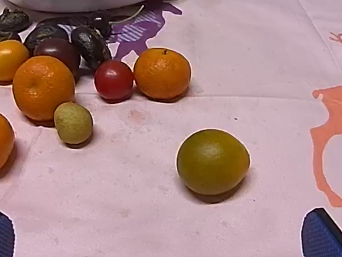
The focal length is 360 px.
Question: Please work out how wide the small red fruit at [114, 81] is. I need it in centimetres.
Answer: 3.1 centimetres

Question: Please work out how wide the greenish citrus at [213, 162] is. I need it in centimetres.
Answer: 4.0 centimetres

Question: What distance is there between the greenish citrus at [213, 162] and the small red fruit at [114, 81]? I need it in centimetres.
Answer: 10.8 centimetres

